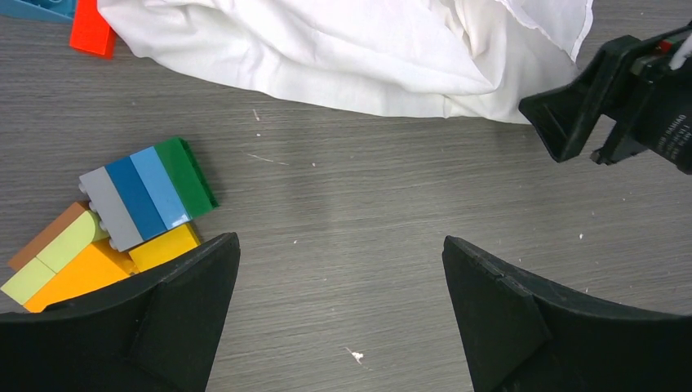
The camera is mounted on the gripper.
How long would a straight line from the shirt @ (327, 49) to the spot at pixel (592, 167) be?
32.2 centimetres
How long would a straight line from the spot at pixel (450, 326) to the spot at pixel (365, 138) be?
21.0 centimetres
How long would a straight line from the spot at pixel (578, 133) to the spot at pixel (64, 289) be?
40.9 centimetres
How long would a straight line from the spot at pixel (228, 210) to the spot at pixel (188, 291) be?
22.1 centimetres
